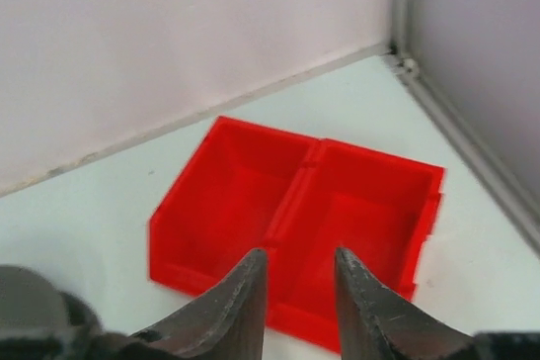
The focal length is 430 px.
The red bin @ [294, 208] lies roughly 0.23 meters from the fingertips.
